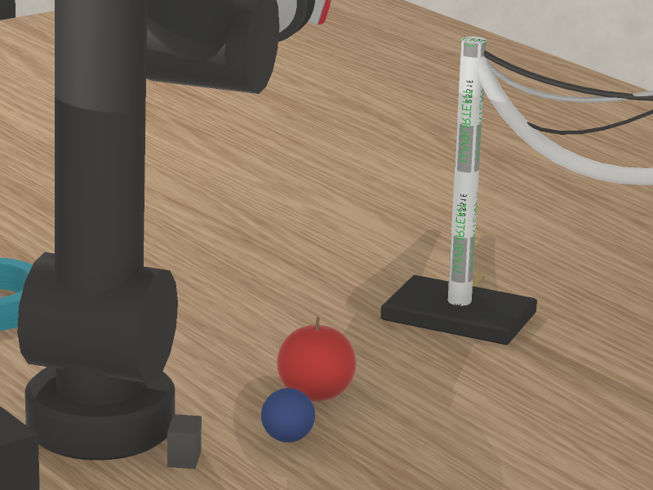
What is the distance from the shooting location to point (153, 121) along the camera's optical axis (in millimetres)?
2223

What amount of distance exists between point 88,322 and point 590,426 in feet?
1.28

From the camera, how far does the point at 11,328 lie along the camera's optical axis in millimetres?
1743

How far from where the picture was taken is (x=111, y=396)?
1.54 metres

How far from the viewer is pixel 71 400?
1.55m

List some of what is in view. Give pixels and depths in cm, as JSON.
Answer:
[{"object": "ball", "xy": [287, 415], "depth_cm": 155.1}]

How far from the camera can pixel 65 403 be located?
154.6cm

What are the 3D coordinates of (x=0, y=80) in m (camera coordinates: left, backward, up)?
(0.357, -2.334, 0.180)

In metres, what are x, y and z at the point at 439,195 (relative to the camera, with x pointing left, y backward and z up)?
(-0.108, -2.047, 0.047)

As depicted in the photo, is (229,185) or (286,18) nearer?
(286,18)

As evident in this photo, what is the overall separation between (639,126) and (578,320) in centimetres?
51.2

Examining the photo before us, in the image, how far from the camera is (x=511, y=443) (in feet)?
5.19

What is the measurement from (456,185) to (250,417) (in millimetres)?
274

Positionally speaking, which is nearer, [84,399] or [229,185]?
[84,399]

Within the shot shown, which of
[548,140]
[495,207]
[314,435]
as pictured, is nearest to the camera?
[314,435]

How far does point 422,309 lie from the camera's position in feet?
5.79

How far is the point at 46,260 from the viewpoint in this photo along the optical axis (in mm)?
1543

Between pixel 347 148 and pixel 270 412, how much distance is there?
25.56 inches
